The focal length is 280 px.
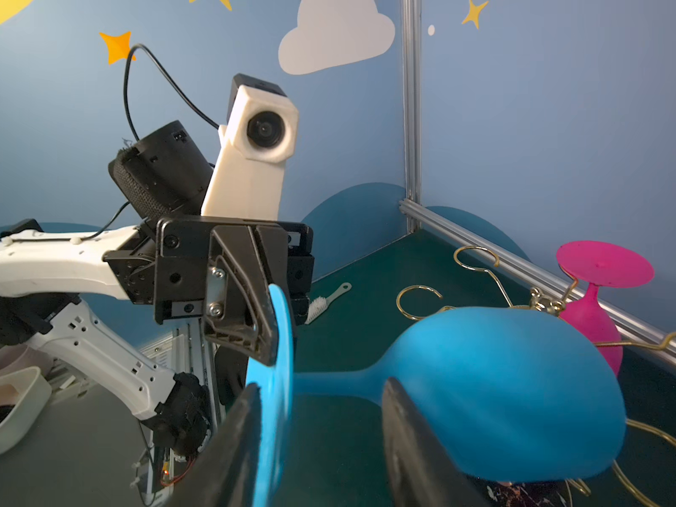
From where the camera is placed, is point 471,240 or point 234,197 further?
point 471,240

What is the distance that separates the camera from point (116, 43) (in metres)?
0.47

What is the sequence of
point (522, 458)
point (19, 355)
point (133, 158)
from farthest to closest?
point (19, 355), point (133, 158), point (522, 458)

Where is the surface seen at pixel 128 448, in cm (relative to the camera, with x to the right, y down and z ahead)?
(-41.4, 35.9, 55.7)

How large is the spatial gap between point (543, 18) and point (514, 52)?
63 mm

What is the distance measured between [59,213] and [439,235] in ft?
3.15

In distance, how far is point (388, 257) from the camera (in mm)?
900

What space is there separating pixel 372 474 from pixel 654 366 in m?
0.52

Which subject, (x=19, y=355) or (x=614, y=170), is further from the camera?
(x=19, y=355)

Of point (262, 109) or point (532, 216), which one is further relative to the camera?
point (532, 216)

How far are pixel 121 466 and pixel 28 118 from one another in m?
0.62

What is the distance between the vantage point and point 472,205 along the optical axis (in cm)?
77.6

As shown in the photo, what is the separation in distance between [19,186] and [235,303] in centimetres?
66.4

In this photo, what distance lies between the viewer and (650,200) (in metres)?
0.48

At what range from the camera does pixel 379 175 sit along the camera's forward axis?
2.876 ft

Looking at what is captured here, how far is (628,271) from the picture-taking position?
12.60 inches

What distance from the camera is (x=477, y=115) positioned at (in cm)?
66.0

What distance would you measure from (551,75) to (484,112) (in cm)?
14.2

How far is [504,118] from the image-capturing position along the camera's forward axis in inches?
24.01

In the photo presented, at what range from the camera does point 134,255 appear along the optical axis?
258 mm

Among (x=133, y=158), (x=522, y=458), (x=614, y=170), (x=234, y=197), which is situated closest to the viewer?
(x=522, y=458)

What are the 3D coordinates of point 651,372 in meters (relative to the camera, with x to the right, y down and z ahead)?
(0.529, 0.188, 0.544)

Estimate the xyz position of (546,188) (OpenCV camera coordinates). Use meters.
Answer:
(0.415, -0.124, 0.599)
